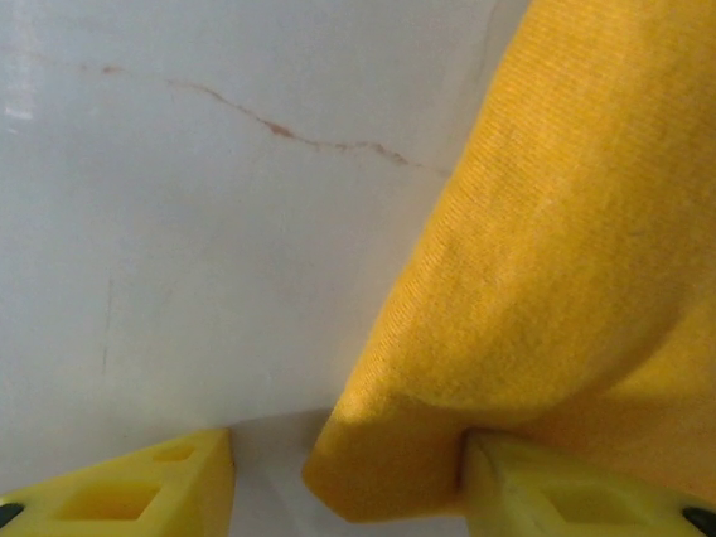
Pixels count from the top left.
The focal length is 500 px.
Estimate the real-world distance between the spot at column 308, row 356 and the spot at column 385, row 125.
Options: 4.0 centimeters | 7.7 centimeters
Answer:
4.0 centimeters
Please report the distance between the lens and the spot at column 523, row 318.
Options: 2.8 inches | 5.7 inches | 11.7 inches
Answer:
2.8 inches
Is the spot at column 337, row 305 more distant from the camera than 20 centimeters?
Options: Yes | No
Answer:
No
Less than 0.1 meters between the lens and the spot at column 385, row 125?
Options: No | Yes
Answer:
Yes
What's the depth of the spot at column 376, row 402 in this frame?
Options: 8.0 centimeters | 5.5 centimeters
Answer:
8.0 centimeters
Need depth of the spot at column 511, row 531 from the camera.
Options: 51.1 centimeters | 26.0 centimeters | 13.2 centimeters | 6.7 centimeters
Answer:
6.7 centimeters
